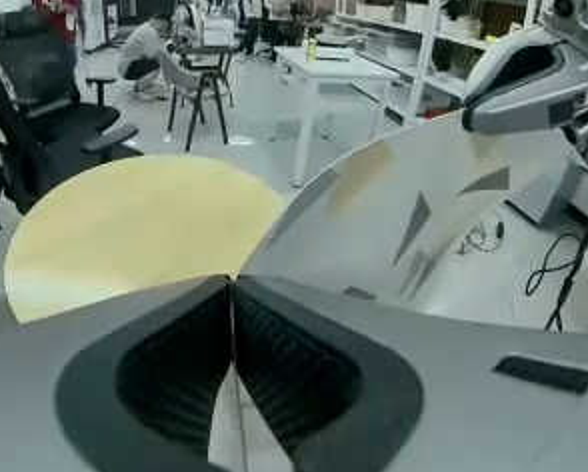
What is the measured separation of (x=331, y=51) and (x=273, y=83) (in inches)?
92.15

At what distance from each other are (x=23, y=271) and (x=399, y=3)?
12.090 ft

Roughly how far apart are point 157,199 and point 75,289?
0.910 ft

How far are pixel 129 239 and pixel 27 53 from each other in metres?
1.780

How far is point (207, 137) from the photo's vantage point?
2.405 metres

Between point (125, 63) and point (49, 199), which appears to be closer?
point (49, 199)

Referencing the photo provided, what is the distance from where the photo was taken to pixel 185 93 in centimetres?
202.4

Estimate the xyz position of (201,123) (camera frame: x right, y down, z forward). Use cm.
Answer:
(-86.2, -102.6, 258.6)

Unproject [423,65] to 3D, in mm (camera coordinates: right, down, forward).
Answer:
(1301, -1516, 2513)

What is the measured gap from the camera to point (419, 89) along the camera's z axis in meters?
2.655

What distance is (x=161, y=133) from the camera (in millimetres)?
2353

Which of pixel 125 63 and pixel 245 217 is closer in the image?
pixel 245 217

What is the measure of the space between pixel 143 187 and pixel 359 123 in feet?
9.248

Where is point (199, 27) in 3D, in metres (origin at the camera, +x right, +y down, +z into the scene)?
(-0.912, -2.036, 2.388)

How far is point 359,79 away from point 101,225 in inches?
61.84

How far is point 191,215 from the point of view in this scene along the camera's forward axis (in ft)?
2.093

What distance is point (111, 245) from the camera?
53.6 cm

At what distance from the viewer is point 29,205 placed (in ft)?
3.027

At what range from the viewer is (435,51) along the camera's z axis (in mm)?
2467

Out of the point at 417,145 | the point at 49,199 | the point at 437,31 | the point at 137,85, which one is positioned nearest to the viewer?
the point at 417,145

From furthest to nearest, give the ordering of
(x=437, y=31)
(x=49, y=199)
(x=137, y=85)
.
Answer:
(x=137, y=85)
(x=437, y=31)
(x=49, y=199)

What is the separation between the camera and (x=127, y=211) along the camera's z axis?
607 millimetres
